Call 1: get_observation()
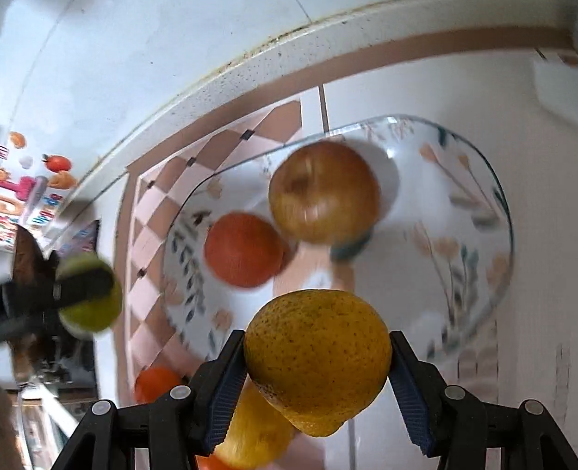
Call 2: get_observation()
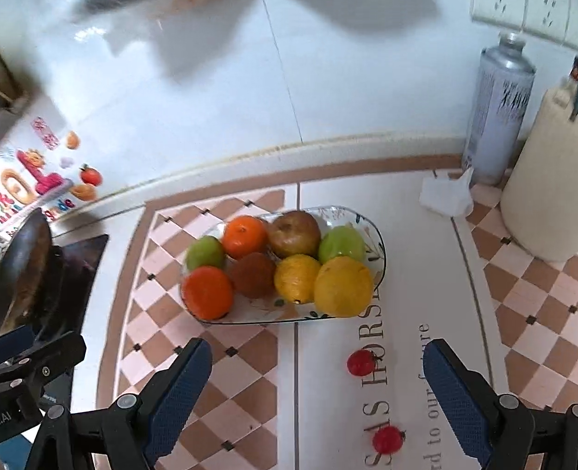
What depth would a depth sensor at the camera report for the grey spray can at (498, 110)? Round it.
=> 11 inches
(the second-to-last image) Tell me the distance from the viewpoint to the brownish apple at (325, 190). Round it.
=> 6 inches
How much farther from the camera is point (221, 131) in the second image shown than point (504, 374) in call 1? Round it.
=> 12 inches
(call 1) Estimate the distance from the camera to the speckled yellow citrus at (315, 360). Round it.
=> 3 inches
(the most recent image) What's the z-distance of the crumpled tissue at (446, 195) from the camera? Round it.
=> 15 inches
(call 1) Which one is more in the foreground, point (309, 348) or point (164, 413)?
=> point (164, 413)
